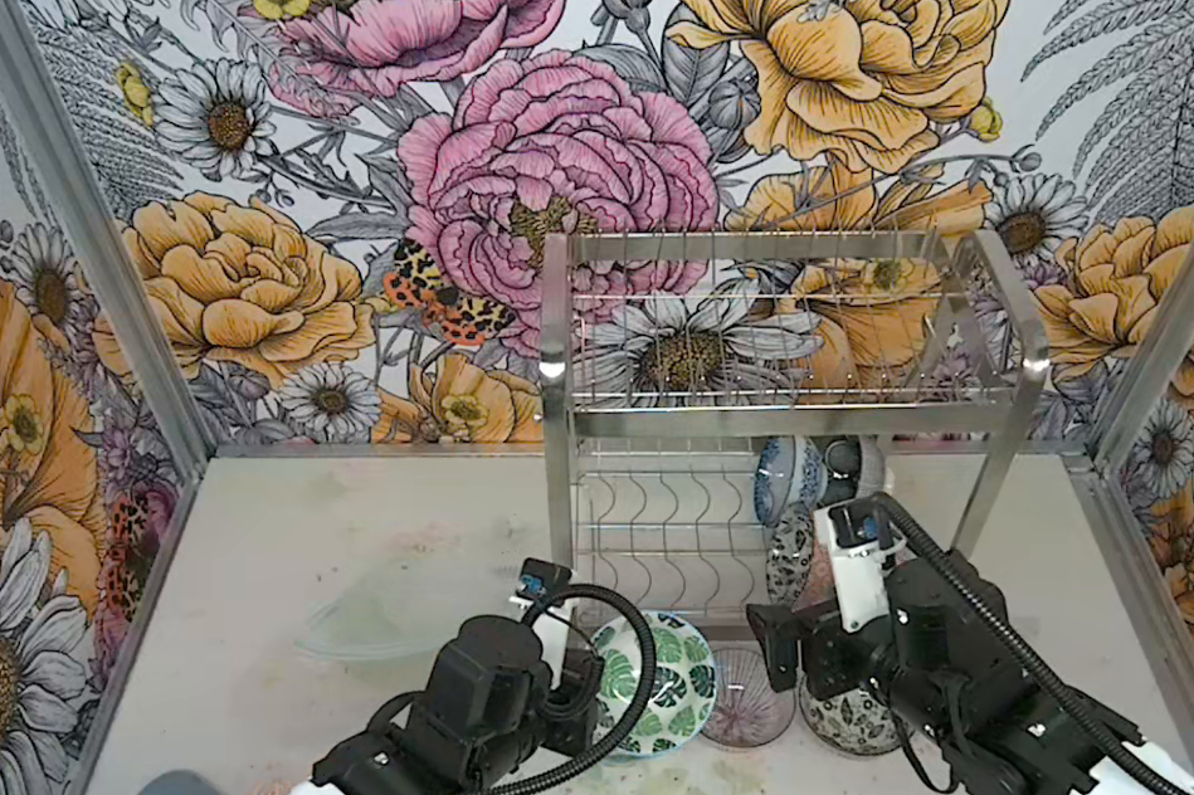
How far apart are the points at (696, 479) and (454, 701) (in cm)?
61.1
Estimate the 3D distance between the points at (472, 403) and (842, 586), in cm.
66.1
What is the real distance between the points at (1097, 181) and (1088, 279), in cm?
12.6
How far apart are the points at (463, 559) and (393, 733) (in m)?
0.503
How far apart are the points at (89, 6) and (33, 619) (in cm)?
56.2
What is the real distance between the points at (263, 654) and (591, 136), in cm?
63.7
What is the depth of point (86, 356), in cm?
100.9
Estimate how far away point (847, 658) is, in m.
0.692
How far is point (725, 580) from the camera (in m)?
1.047
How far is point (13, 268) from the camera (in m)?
0.887
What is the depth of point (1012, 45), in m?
0.896
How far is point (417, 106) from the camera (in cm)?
92.5
